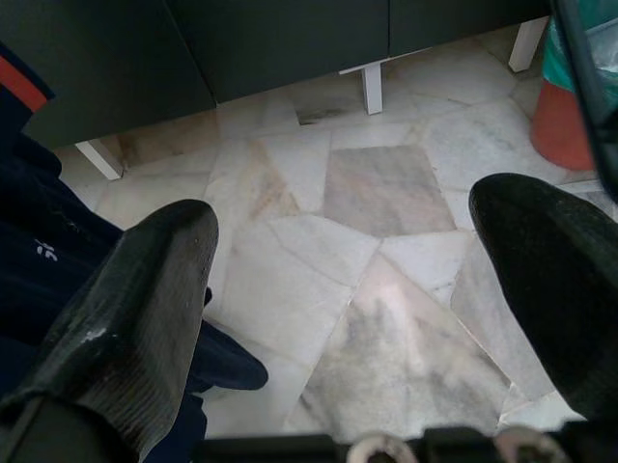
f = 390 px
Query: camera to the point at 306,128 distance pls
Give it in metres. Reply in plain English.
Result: From where the picture was taken, the point at 306,128 is about 1.017 m away.
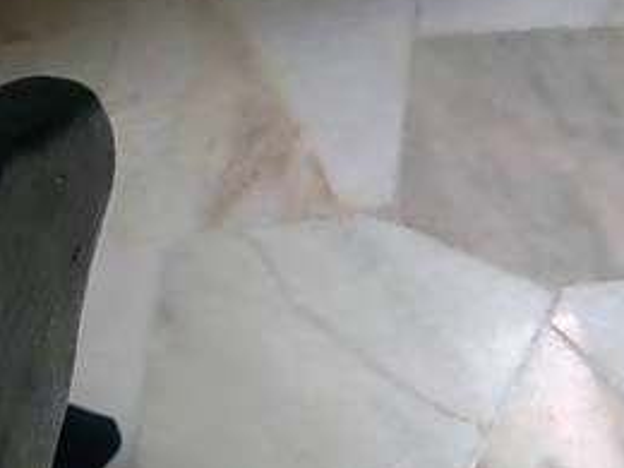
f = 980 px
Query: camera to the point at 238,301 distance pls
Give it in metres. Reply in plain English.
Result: From where the picture was taken, the point at 238,301 is about 0.825 m away.
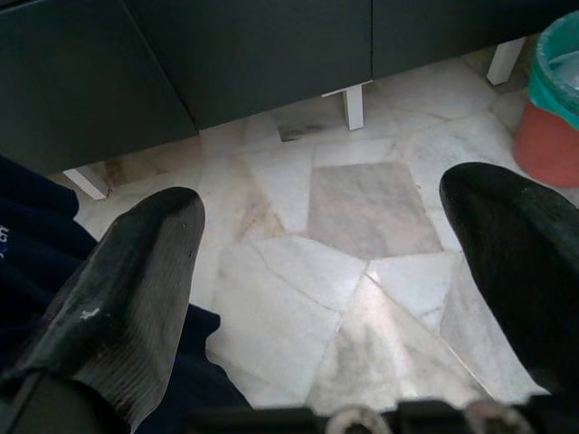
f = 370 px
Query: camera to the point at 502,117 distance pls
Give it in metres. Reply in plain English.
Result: From where the picture was taken, the point at 502,117 is about 0.874 m away.
